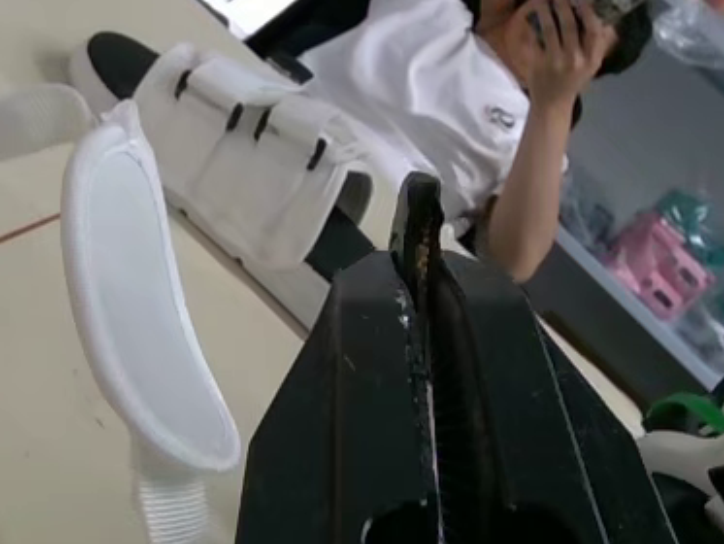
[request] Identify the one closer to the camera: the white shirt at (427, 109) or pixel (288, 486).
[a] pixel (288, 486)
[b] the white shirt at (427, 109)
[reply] [a]
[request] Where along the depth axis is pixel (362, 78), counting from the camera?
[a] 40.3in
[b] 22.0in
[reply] [a]
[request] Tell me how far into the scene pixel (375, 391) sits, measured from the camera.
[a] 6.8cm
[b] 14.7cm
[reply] [a]
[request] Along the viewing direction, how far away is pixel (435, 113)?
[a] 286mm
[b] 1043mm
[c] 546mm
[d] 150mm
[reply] [b]
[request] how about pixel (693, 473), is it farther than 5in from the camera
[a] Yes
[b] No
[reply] [a]
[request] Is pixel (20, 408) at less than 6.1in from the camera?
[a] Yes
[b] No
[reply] [b]
